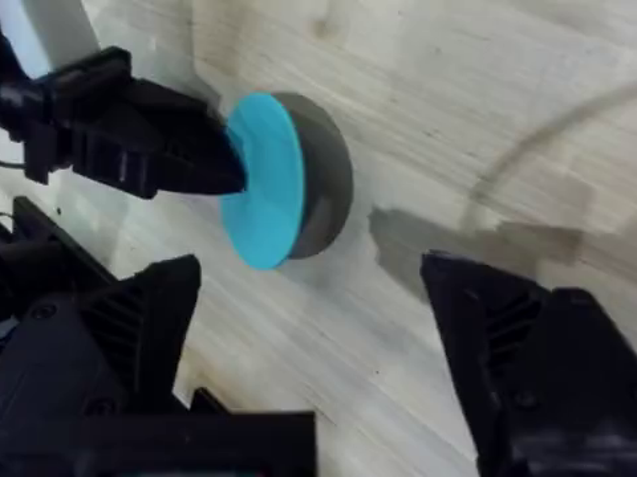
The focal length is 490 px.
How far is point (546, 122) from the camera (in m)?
0.231
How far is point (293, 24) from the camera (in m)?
0.302
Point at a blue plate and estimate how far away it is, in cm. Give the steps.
Location: (263, 211)
Edges: (256, 268), (272, 96)
Size in pixels = √((272 - 256)² + (268 - 96)²) = 173 px
Real size ≈ 11.2 cm
Depth = focal length · real size / size in pixels = 490 · 11.2 / 173 = 31.7 cm
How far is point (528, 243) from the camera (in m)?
0.247
